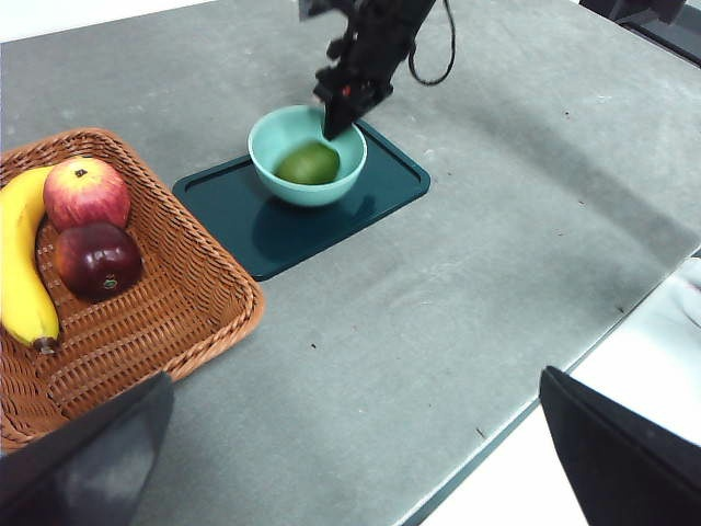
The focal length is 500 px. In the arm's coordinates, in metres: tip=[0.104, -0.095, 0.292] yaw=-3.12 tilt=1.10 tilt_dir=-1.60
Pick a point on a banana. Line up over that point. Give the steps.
Banana: pixel (22, 275)
Where the gripper would land: below the picture
Error right in the picture ≈ -0.248 m
Error up in the picture ≈ 0.199 m
Picture right, in the arm's axes = (cos(yaw), sin(yaw)) = (cos(-3.12), sin(-3.12)) = (-1.000, -0.022)
Picture up, in the arm's axes = (-sin(yaw), cos(yaw)) = (0.022, -1.000)
Move = error right · picture right + error up · picture up = -0.248 · (-1.000, -0.022) + 0.199 · (0.022, -1.000) = (0.252, -0.194) m
New position = tip + move = (0.104, -0.095) + (0.252, -0.194) = (0.356, -0.289) m
Distance to move = √(0.252² + (-0.194)²) = 0.318 m
Already lined up (within 0.02 m)? 0.318 ≥ 0.02, so no
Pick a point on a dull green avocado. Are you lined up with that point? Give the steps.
Dull green avocado: pixel (308, 164)
Where the gripper would land: below the picture
Error right in the picture ≈ -0.032 m
Error up in the picture ≈ 0.371 m
Picture right, in the arm's axes = (cos(yaw), sin(yaw)) = (cos(-3.12), sin(-3.12)) = (-1.000, -0.022)
Picture up, in the arm's axes = (-sin(yaw), cos(yaw)) = (0.022, -1.000)
Move = error right · picture right + error up · picture up = -0.032 · (-1.000, -0.022) + 0.371 · (0.022, -1.000) = (0.040, -0.370) m
New position = tip + move = (0.104, -0.095) + (0.040, -0.370) = (0.144, -0.465) m
Distance to move = √(0.040² + (-0.370)²) = 0.372 m
Lined up (within 0.02 m)? 0.372 ≥ 0.02, so no
